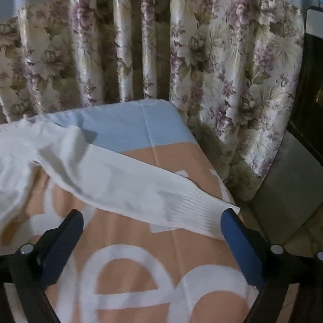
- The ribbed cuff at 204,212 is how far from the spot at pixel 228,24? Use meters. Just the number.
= 0.584
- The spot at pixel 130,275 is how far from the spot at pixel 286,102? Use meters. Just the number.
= 0.704
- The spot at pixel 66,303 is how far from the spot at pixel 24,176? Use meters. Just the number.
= 0.247
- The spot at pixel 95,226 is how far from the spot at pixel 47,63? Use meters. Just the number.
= 0.636
